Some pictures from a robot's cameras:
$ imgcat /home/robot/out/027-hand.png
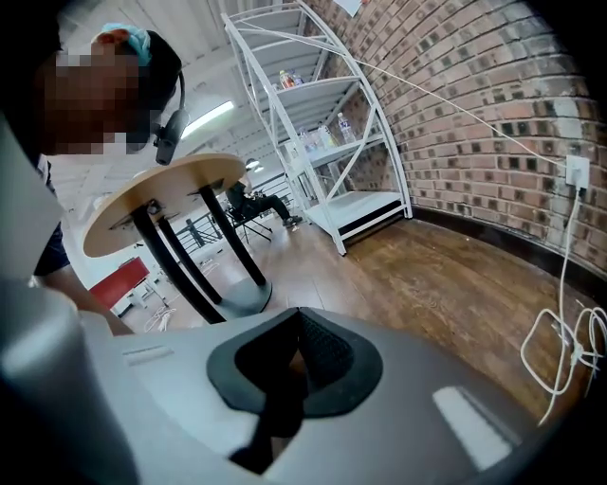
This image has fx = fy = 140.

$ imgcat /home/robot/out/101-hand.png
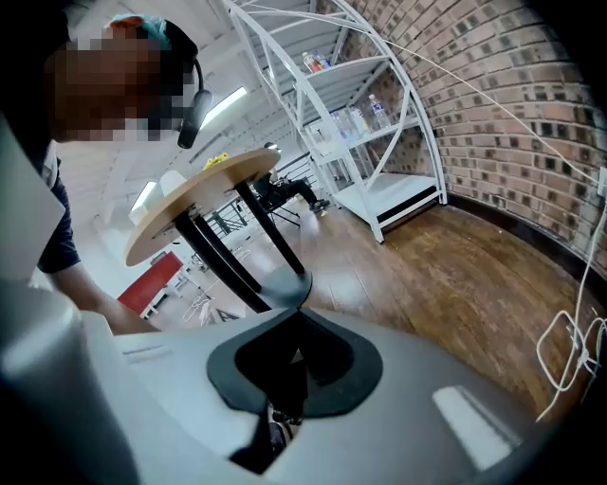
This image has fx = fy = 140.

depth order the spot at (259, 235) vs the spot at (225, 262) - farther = spot at (259, 235)
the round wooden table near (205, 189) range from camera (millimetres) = 352
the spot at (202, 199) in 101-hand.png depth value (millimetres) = 416
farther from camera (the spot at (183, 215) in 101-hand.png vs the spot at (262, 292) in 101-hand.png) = spot at (262, 292) in 101-hand.png
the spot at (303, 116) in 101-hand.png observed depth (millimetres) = 837
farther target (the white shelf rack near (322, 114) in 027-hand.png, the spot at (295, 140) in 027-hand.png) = white shelf rack near (322, 114) in 027-hand.png
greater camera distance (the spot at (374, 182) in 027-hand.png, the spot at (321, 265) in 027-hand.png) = spot at (374, 182) in 027-hand.png
